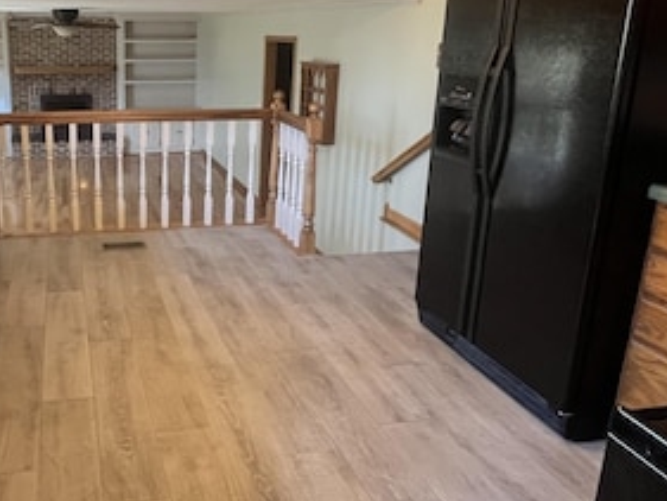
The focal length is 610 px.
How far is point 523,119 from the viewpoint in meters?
2.37

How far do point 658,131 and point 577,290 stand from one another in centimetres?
55

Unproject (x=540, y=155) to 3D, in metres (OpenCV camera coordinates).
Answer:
(0.66, -0.35, 2.34)

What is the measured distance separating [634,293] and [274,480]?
1324mm

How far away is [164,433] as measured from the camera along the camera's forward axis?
83.7 inches

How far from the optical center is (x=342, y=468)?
7.00 feet

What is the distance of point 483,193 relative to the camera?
2.59 m

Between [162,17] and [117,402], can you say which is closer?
[117,402]

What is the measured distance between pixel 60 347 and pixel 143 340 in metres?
0.37

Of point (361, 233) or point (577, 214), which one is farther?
point (361, 233)

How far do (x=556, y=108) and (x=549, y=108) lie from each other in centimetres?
3

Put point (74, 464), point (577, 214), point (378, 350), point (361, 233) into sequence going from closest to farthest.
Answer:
point (74, 464), point (577, 214), point (378, 350), point (361, 233)

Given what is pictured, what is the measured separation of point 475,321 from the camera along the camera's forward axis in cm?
276

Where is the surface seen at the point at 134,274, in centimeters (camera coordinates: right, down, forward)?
(-112, 14, 328)

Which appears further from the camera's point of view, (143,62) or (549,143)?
(143,62)

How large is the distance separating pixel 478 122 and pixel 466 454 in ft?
3.88

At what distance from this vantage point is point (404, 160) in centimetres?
417

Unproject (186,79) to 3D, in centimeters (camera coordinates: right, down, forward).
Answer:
(-238, -277, 933)

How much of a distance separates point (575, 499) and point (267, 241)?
221 centimetres

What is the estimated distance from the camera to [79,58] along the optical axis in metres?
8.44

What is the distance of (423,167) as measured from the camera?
13.5ft

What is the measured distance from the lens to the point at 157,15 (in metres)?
8.51

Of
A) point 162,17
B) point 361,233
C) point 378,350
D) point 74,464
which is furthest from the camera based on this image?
point 162,17
